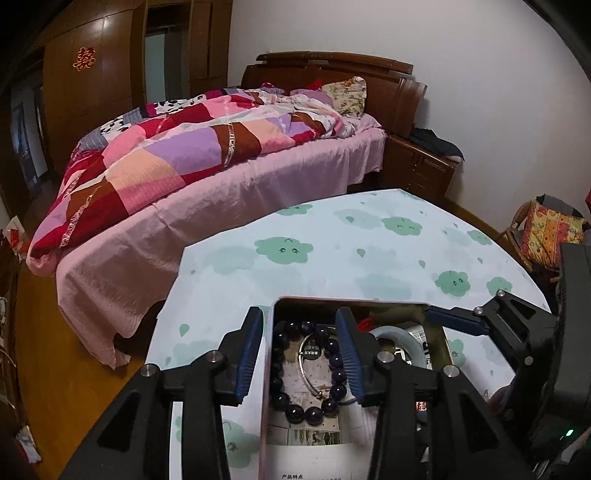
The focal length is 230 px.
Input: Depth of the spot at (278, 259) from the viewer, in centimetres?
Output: 25.6 centimetres
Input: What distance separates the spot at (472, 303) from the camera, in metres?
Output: 0.233 metres
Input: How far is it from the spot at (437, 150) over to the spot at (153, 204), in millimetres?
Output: 1619 millimetres
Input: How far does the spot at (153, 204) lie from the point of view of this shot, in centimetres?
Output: 56.3 centimetres
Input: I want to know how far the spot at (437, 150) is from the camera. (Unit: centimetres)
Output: 121.0 centimetres
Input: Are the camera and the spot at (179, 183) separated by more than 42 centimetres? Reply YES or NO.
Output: YES
